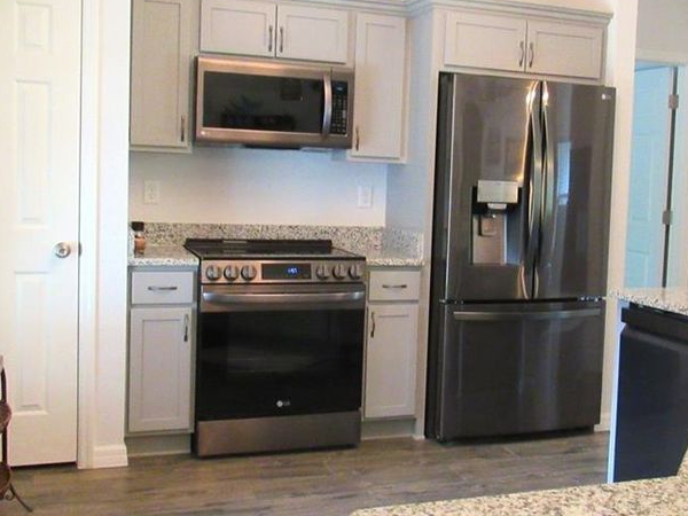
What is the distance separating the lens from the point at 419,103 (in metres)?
4.06

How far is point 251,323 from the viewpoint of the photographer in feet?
12.3

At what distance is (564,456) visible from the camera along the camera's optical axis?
3885mm

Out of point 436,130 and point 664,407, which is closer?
point 664,407

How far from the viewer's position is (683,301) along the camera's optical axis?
2721 mm

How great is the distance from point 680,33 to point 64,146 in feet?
12.2

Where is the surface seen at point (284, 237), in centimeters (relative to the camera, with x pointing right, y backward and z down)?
(-30, -444, -10)

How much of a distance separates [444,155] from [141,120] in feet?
4.44

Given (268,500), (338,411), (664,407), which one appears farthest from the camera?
(338,411)

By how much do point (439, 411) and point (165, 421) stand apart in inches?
48.0

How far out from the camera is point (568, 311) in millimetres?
4075

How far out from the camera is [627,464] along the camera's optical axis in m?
2.91

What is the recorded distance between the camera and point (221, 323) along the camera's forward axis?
372cm

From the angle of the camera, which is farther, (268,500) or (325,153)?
(325,153)

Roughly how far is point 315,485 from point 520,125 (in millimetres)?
1820

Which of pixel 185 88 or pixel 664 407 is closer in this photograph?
pixel 664 407

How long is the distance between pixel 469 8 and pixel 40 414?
2568 millimetres

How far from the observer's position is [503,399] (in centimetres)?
404

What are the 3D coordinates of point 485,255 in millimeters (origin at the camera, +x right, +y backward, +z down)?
(655, -3947, -13)

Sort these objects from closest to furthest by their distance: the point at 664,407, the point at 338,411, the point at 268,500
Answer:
the point at 664,407 < the point at 268,500 < the point at 338,411

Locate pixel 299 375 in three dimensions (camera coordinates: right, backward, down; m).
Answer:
(-0.19, -3.86, 0.52)

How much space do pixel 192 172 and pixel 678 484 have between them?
3.46 meters

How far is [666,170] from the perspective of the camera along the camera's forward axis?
5392mm
